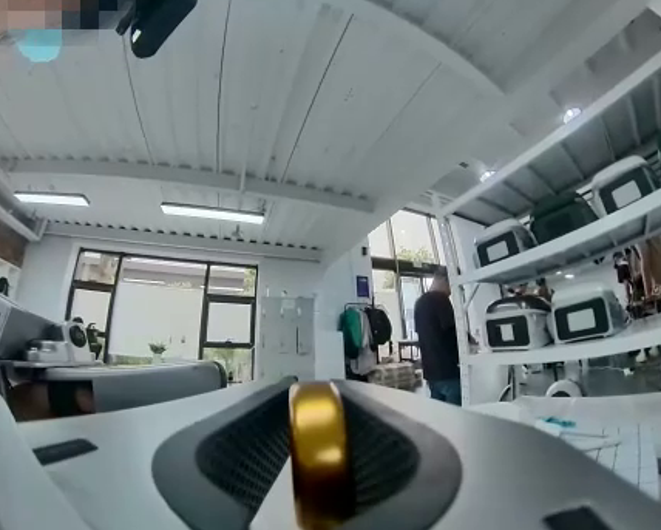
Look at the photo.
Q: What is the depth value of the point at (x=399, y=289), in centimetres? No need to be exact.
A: 471 centimetres
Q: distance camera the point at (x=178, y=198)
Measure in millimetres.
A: 2456 millimetres
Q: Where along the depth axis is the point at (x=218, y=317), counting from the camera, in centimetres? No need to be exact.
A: 351 centimetres
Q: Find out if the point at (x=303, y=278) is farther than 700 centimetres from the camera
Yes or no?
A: no
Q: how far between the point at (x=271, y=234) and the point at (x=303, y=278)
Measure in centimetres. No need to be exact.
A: 94 centimetres
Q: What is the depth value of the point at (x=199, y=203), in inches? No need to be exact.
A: 103 inches
